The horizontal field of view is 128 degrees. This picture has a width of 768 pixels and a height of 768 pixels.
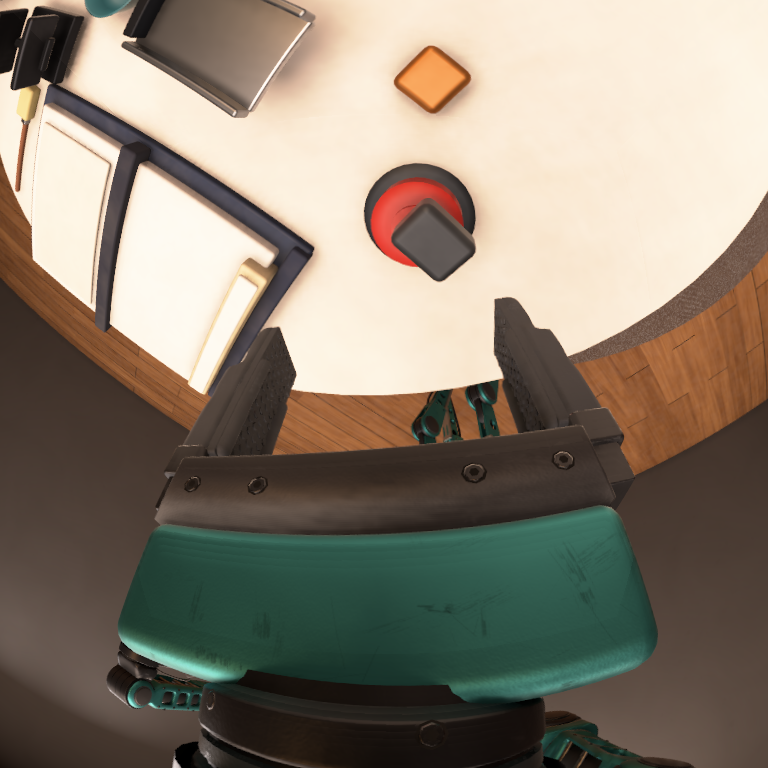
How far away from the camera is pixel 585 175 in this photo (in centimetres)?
24.3

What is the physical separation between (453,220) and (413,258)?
0.046m

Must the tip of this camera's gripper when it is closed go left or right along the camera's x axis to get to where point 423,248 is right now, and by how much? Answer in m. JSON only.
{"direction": "right", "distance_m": 0.029}

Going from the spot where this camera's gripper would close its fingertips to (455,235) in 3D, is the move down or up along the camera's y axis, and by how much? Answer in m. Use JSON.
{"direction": "up", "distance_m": 0.094}

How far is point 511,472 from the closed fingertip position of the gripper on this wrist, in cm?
10.3

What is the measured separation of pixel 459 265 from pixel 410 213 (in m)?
0.058

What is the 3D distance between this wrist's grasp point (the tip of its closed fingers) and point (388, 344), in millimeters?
278

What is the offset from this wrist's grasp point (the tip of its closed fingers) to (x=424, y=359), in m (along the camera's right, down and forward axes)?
(0.050, -0.011, 0.284)

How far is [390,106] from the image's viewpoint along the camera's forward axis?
0.236 metres

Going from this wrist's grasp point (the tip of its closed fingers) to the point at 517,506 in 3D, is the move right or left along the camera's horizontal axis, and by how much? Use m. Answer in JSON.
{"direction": "right", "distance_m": 0.021}

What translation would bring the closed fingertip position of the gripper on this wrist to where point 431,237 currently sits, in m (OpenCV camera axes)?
(0.035, -0.093, 0.098)

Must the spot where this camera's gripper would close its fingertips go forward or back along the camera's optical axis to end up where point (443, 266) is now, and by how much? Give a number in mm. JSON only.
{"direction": "forward", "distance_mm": 113}

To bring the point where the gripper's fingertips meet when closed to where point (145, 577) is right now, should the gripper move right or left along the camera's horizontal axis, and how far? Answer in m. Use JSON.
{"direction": "left", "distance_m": 0.048}

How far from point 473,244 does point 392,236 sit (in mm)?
65

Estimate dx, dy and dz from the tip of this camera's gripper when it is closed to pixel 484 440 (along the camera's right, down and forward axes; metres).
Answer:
(0.018, 0.032, -0.086)

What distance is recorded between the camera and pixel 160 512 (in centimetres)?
6.2

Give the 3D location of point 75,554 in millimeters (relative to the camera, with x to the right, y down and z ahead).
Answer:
(-1813, 1002, 1261)

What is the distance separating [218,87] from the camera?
18.3cm

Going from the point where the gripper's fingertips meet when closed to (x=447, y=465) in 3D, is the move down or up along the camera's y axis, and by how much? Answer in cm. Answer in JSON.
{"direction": "down", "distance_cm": 3.6}

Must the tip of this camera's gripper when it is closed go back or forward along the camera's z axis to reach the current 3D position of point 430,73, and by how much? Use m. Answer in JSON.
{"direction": "forward", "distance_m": 0.039}
